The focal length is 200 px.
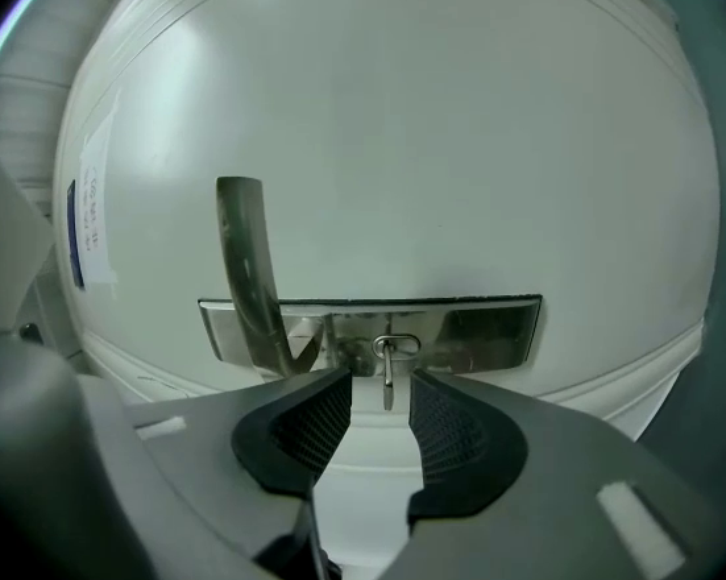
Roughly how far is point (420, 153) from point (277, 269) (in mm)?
131

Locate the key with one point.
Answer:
(388, 376)

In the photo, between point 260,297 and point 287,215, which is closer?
point 260,297

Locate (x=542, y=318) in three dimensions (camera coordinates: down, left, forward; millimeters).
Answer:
(28, -159, 137)

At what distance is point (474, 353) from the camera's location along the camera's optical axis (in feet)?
0.443

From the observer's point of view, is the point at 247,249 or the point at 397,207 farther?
the point at 397,207

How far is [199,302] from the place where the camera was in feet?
0.554

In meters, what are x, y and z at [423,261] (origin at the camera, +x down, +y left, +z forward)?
(-0.020, -0.042, 0.133)

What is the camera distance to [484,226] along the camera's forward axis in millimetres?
120

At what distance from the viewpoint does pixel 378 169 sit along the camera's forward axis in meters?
0.114

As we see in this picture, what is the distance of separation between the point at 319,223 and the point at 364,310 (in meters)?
0.069

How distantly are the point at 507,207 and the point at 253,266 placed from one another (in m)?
0.169

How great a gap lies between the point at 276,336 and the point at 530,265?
19.2cm

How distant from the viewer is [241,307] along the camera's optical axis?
0.106 metres

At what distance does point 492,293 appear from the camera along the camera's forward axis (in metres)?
0.135

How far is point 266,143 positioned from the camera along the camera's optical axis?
0.117 m

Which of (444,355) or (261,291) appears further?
(444,355)

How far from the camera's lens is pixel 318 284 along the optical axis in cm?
14.8
